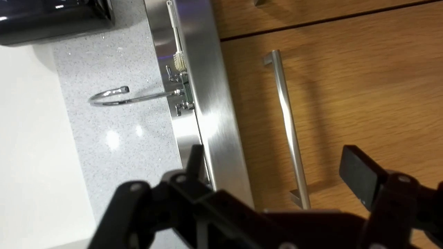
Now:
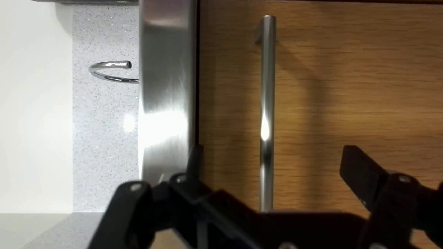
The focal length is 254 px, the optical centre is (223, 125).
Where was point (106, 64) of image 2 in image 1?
[104, 93]
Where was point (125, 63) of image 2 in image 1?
[123, 89]
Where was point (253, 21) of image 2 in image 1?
[259, 51]
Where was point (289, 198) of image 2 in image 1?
[310, 169]
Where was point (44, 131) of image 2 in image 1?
[51, 167]
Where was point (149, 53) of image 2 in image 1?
[199, 92]
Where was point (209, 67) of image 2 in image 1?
[236, 90]
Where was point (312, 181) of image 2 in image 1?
[323, 153]
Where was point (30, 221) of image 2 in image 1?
out of view
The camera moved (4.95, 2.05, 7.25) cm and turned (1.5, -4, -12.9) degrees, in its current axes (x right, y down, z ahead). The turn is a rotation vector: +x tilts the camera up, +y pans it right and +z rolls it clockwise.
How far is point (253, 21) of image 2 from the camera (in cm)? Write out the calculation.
In image 1: (259, 51)
Lens distortion: small
Corrected for the turn = (259, 51) rotated by (-1.5, 4, 12.9) degrees = (292, 69)
Shift in y = 69 − 21 = 48 px
Pixels from centre = 69 − 125 = -56 px
Depth = (focal length × move down − pixels from centre × move ahead) ÷ shift = (254 × 2.05 − (-56) × 7.25) ÷ 48 = (520.7 − (-406)) ÷ 48 = 926.7 ÷ 48 = 19.3 cm
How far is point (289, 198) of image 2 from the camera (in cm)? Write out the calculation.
In image 1: (310, 169)
Lens distortion: small
Corrected for the turn = (310, 169) rotated by (-1.5, 4, 12.9) degrees = (317, 198)
Shift in x = 317 − 289 = 28 px
Pixels from centre = 317 − 223 = 94 px
Depth = (focal length × move right − pixels from centre × move ahead) ÷ shift = (254 × 4.95 − 94 × 7.25) ÷ 28 = (1257.3 − 681.5) ÷ 28 = 575.8 ÷ 28 = 20.6 cm
